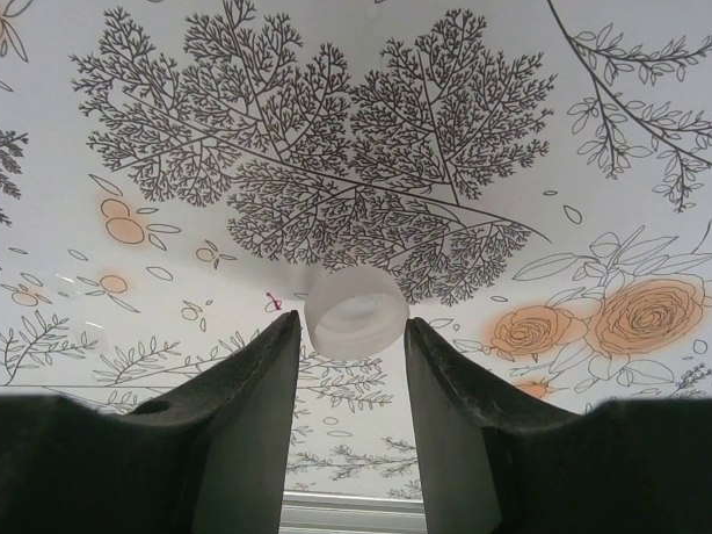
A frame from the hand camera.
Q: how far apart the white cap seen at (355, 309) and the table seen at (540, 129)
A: about 7.3 cm
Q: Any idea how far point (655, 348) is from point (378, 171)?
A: about 13.2 cm
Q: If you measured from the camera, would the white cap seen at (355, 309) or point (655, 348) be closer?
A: the white cap seen at (355, 309)
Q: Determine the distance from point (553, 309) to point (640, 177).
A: about 5.3 cm
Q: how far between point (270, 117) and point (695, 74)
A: about 10.5 cm
